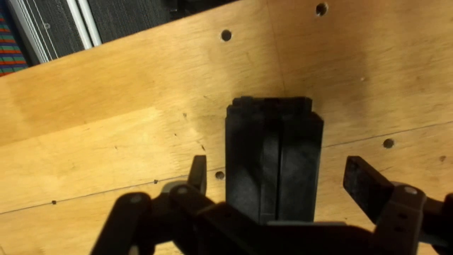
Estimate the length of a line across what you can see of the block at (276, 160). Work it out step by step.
Real span ~ 7.0 cm
Endpoints: (225, 160), (319, 161)
Apparent span = sqrt((319 - 225)**2 + (161 - 160)**2) = 94 px
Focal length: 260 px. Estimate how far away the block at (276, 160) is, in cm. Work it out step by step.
Depth = focal length * real span / apparent span = 260 * 7.0 / 94 = 19.4 cm
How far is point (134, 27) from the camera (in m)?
1.099
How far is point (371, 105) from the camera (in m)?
0.228
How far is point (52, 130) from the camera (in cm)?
27.3
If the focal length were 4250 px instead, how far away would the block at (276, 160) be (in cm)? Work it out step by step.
Depth = focal length * real span / apparent span = 4250 * 7.0 / 94 = 316.5 cm
